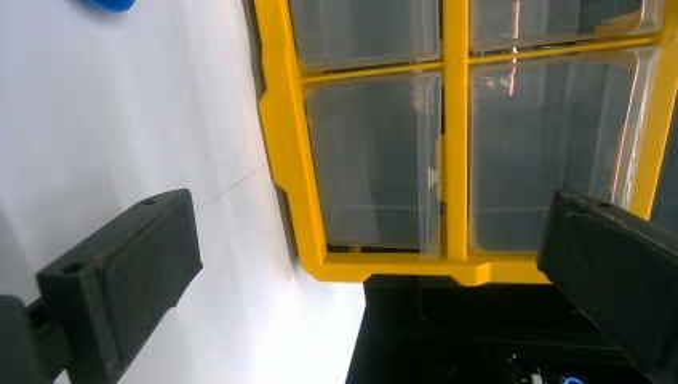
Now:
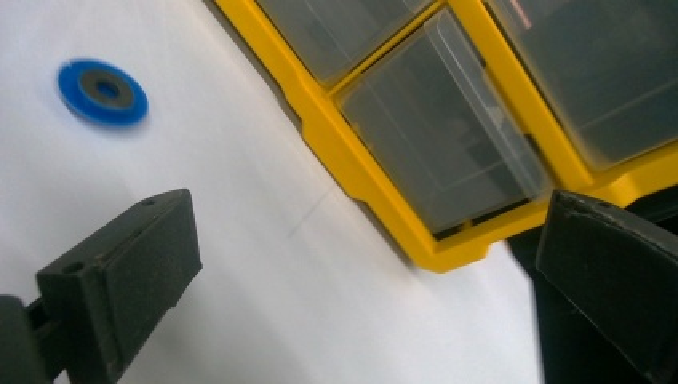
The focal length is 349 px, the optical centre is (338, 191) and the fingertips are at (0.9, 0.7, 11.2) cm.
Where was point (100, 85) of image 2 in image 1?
out of view
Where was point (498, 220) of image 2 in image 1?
[383, 256]
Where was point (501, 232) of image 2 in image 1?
[380, 268]
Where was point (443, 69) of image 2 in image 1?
[410, 118]
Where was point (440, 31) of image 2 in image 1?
[428, 89]
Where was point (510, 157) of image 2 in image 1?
[423, 211]
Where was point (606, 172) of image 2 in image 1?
[478, 255]
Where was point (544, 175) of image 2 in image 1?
[438, 236]
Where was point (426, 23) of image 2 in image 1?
[420, 74]
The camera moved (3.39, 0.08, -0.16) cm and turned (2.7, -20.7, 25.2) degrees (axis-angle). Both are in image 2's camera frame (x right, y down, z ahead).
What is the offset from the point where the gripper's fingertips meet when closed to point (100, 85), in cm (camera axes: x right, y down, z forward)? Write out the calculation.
Match in image 1: out of view, so can't triangulate
Depth by eye ≈ 12.8 cm
Right of the camera = (x − centre x) × depth ÷ focal length = (100 − 338) × 12.8 ÷ 349 = -8.7 cm
Down from the camera = (y − centre y) × depth ÷ focal length = (85 − 191) × 12.8 ÷ 349 = -3.9 cm
From the fingertips = (right, down, depth) − fingertips = (-8.7, -3.9, 12.8) − (0.9, 0.7, 11.2) = (-9.6, -4.6, 1.6) cm
Would the fingertips close on that exact spot? no
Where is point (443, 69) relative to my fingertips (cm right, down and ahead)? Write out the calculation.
Match in image 1: (410, 118)
Lens distortion: small
Without the rotation = (410, 118) rotated by (-2.7, 20.7, -25.2) degrees = (510, 70)
Shift in x = 510 − 443 = 67 px
Pixels from centre = 510 − 338 = 172 px
Depth = (focal length × move right − pixels from centre × move ahead) ÷ shift = (349 × 3.39 − 172 × (-0.16)) ÷ 67 = (1183.11 − (-27.52)) ÷ 67 = 1210.63 ÷ 67 = 18.1 cm
Right of the camera = (x − centre x) × depth ÷ focal length = (443 − 338) × 18.1 ÷ 349 = 5.4 cm
Down from the camera = (y − centre y) × depth ÷ focal length = (69 − 191) × 18.1 ÷ 349 = -6.3 cm
From the fingertips = (right, down, depth) − fingertips = (5.4, -6.3, 18.1) − (0.9, 0.7, 11.2) = (4.5, -7.0, 6.9) cm
Would the fingertips close on that exact spot? no
